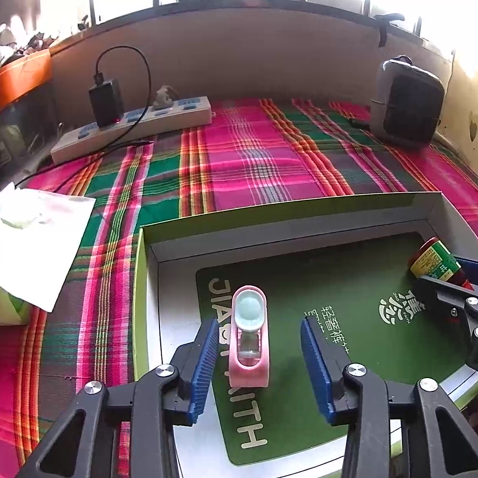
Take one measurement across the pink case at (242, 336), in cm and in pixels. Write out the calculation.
Physical span: about 1.7 cm
Opposite edges: (230, 336), (267, 336)
Span in the image = 267 - 230 = 37 px
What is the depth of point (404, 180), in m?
0.246
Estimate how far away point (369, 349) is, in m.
0.127
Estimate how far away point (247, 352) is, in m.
0.106
